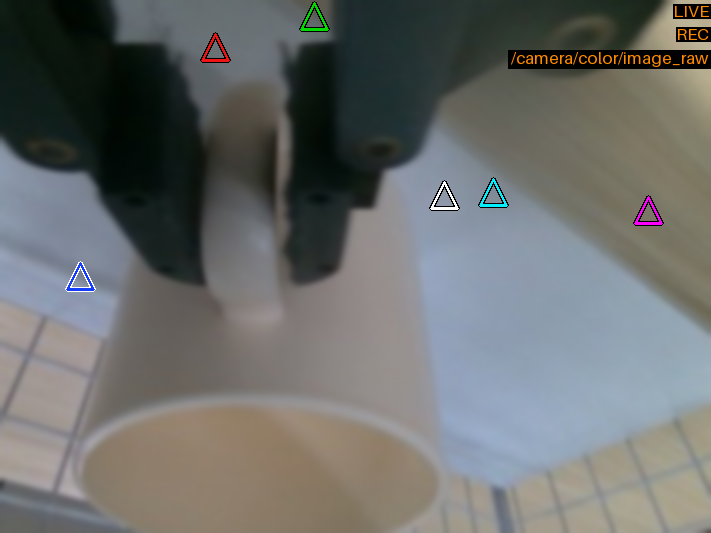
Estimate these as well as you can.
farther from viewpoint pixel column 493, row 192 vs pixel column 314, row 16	pixel column 493, row 192
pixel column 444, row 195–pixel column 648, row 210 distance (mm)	86
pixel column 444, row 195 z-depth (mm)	179
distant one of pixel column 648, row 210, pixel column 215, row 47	pixel column 648, row 210
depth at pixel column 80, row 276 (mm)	197
